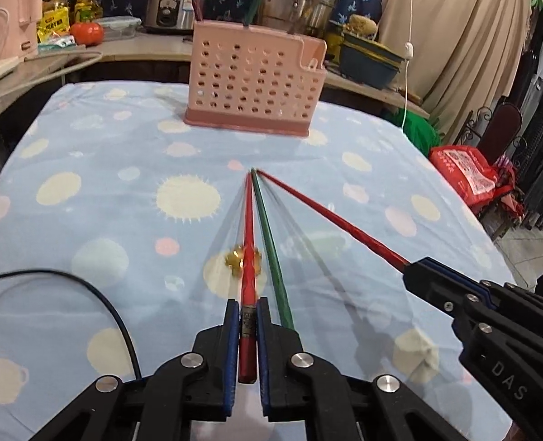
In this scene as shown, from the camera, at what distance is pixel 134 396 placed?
61 millimetres

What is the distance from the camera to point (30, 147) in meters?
0.253

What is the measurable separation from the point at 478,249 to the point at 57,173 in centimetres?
55.2

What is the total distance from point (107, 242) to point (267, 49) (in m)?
0.284

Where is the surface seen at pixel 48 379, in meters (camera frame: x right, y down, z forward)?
(-0.135, 0.097, 0.108)

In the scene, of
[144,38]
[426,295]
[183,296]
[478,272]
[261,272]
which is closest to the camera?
[426,295]

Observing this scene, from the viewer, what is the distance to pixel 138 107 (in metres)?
0.368

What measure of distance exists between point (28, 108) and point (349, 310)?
689 mm

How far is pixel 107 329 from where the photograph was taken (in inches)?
5.77

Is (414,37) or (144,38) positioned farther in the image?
(414,37)

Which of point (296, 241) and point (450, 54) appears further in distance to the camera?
point (450, 54)

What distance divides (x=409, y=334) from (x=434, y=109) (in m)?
1.418

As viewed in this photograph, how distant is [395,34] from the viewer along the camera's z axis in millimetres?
936

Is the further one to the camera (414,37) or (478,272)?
(414,37)

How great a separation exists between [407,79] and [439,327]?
4.262 feet

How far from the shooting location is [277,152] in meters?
0.350

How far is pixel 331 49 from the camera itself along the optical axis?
0.906 meters

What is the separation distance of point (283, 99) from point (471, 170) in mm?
1031

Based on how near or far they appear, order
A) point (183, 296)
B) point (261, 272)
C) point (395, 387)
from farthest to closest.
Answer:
point (261, 272)
point (183, 296)
point (395, 387)

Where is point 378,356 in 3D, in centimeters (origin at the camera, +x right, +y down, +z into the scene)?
(8.2, 10.0, 18.1)

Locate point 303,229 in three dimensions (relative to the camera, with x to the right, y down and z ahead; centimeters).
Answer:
(3.0, 0.8, 25.9)

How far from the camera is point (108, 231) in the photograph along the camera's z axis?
7.92 inches

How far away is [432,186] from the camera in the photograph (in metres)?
0.413
